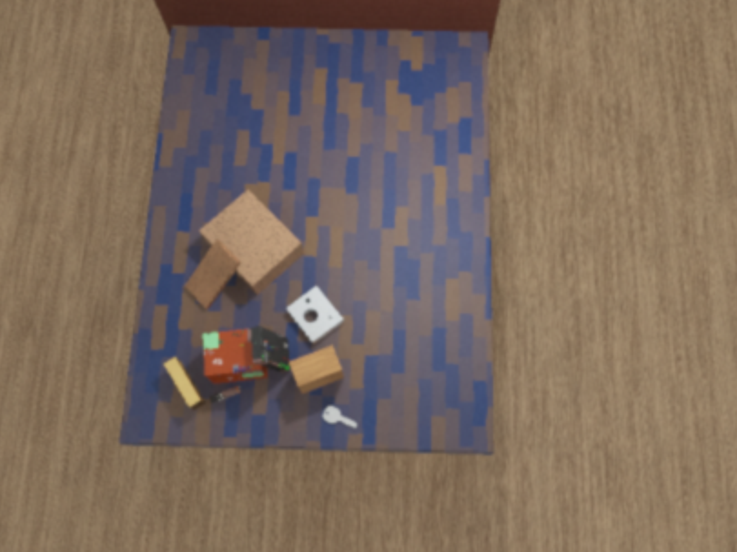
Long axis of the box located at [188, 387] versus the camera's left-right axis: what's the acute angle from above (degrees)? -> 57 degrees.
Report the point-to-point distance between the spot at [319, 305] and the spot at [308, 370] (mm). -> 117 mm.
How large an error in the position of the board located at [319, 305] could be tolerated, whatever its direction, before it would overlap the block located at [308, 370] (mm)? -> 26 mm.
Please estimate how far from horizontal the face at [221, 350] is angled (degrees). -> 0 degrees.
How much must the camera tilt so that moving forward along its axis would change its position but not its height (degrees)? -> 71 degrees.
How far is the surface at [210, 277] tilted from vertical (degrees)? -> 55 degrees.
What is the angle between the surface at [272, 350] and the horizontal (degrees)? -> 70 degrees.
